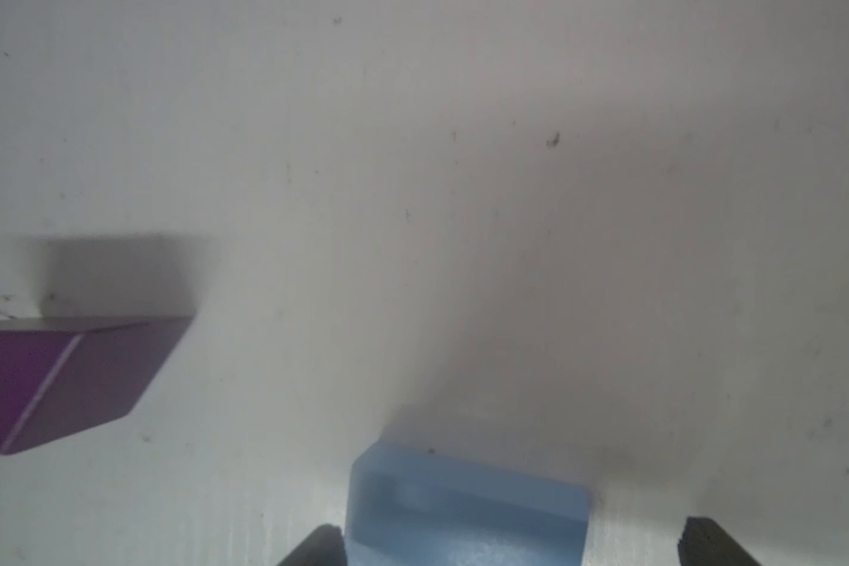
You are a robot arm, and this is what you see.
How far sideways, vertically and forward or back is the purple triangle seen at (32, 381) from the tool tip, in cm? left by 10.2 centimetres, up by 3.2 centimetres, forward by 1.0 centimetres
